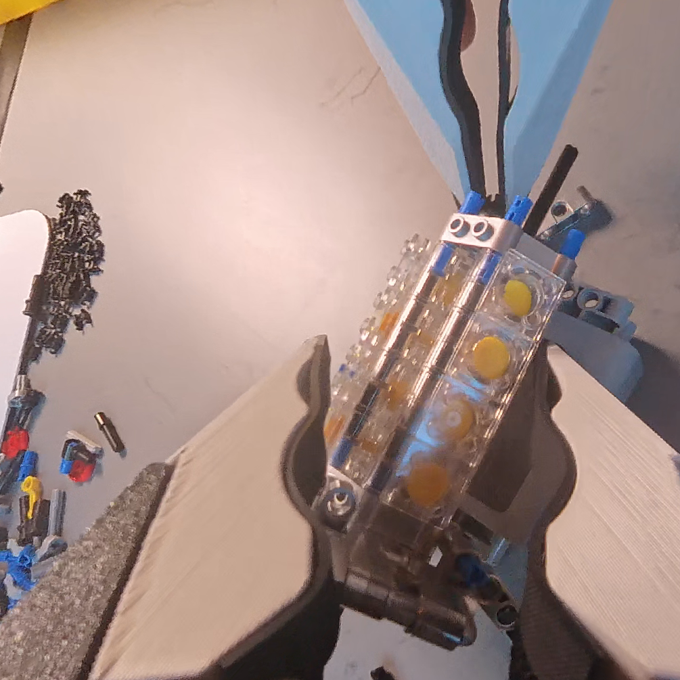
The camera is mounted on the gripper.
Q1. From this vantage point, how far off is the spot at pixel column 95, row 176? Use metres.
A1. 0.365 metres

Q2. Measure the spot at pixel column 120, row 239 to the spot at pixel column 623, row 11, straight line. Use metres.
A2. 0.267 metres

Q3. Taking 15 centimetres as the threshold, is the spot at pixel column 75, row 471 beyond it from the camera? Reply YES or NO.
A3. YES

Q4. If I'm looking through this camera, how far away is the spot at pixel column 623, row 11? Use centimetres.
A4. 21.2 centimetres

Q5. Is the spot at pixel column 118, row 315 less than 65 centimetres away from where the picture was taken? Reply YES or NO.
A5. YES

